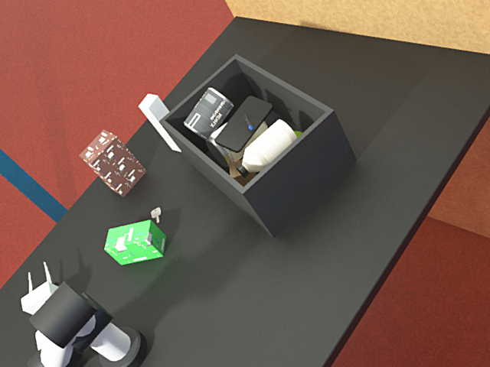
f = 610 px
How far are the box near [113, 163] and the bottle near [266, 148] from each other? Answer in meters. Answer: about 0.47m
Tell me the distance from the camera to the bottle near [266, 148]. Answer in meters. Answer: about 1.34m
Does pixel [145, 350] or pixel [302, 130] sit farther from the camera? Answer: pixel [302, 130]
